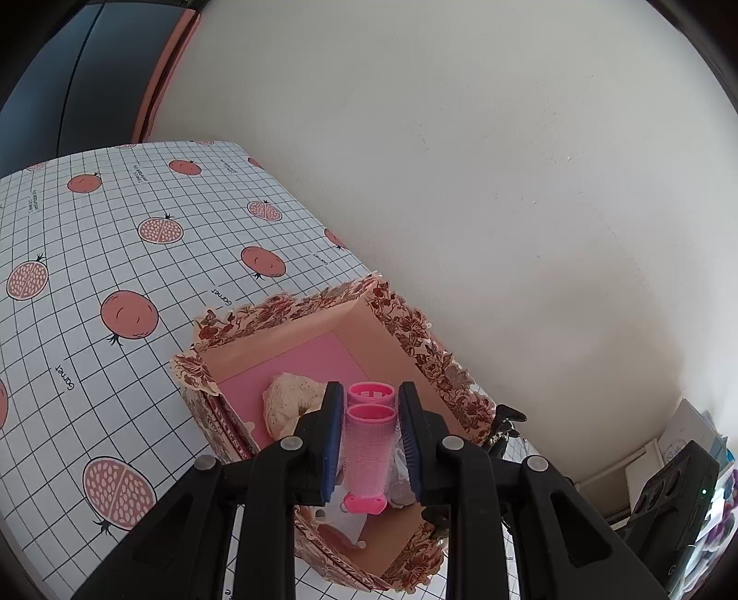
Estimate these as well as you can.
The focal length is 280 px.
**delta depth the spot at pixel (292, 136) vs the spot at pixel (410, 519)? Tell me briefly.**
It's 37.8 cm farther away.

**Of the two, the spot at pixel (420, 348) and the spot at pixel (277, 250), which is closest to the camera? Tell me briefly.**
The spot at pixel (420, 348) is the nearer one.

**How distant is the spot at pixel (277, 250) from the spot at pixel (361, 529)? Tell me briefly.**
40.8 cm or so.

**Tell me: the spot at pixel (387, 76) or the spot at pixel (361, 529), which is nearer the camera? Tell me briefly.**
Should be the spot at pixel (361, 529).

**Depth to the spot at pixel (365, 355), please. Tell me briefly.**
37.6 cm.

